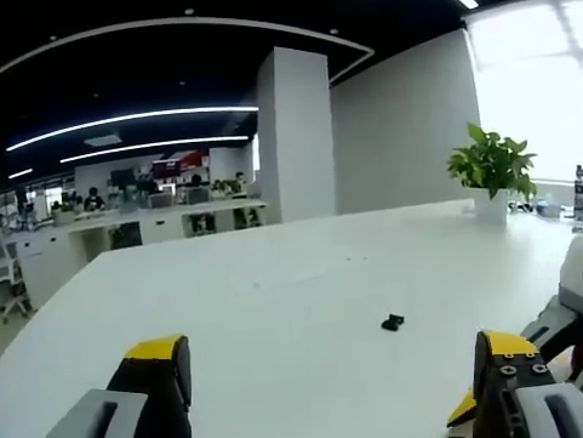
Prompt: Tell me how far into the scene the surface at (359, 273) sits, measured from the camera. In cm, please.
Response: 45.3 centimetres

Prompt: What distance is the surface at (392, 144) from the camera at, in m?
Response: 2.897 metres

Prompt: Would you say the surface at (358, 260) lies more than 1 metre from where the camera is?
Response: no

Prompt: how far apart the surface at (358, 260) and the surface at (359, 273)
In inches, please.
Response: 2.9 inches

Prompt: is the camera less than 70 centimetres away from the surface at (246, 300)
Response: yes

